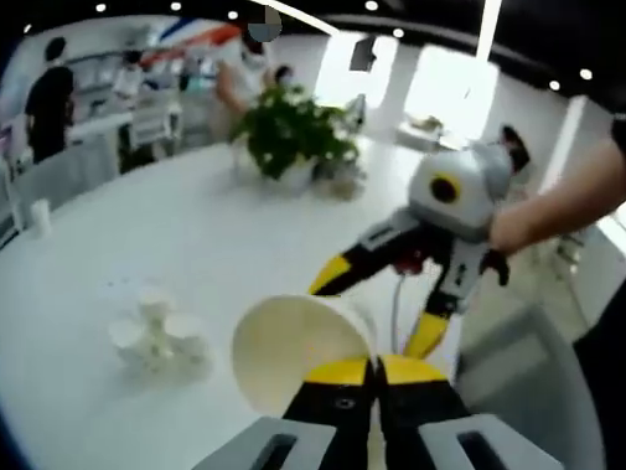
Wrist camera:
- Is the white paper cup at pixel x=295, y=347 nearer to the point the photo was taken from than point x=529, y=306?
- yes
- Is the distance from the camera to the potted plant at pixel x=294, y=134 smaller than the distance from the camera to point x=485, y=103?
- yes
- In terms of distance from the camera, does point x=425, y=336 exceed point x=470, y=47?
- no
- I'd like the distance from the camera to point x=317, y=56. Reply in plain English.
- The depth is 4.5 m.
